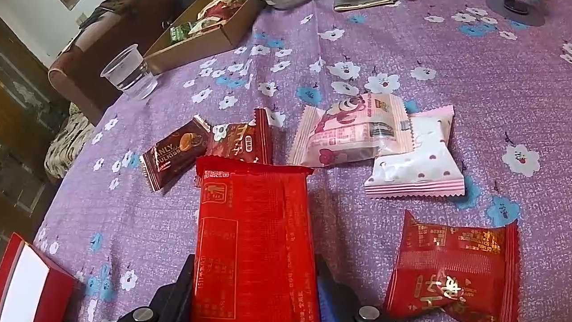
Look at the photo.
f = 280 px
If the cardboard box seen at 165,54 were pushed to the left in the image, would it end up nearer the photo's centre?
no
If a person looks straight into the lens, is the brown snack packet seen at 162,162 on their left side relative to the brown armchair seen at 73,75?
yes
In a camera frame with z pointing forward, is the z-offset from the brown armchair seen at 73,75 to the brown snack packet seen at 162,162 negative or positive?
negative
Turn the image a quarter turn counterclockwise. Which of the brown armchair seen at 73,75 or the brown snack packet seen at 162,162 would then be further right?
the brown snack packet
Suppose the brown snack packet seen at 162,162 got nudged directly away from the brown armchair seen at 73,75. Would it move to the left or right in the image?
right
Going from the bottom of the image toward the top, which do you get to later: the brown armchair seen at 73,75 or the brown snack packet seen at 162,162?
the brown armchair
